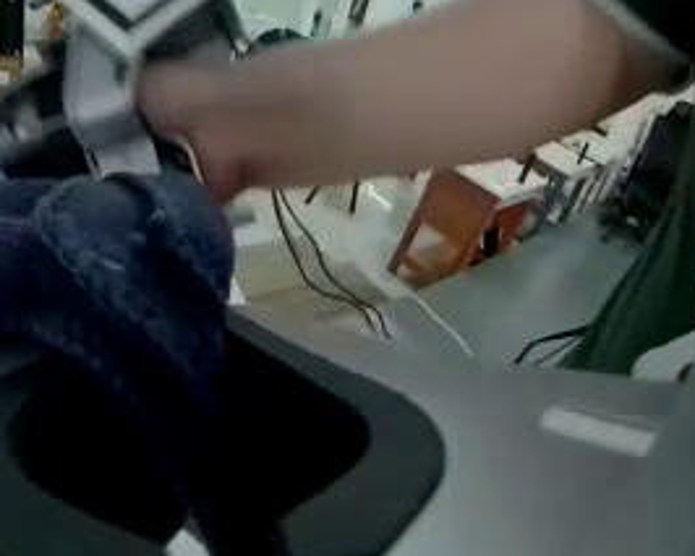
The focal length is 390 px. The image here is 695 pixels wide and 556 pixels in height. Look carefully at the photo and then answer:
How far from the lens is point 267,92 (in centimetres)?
16.1

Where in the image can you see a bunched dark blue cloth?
(95, 275)

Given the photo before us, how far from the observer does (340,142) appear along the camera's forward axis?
0.585 ft

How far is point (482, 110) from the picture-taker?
7.08 inches

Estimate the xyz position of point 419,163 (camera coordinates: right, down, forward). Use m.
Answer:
(0.037, -0.053, 0.199)

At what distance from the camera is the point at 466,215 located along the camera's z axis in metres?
2.02

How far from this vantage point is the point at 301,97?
163 millimetres

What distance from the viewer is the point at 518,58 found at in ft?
0.55

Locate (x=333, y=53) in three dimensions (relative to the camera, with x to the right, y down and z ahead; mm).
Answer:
(0, -97, 161)

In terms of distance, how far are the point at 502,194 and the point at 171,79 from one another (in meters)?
1.93

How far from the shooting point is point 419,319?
1.74 m

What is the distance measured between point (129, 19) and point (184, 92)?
1.66 inches

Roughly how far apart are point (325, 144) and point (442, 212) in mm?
1995

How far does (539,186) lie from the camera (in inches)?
85.03
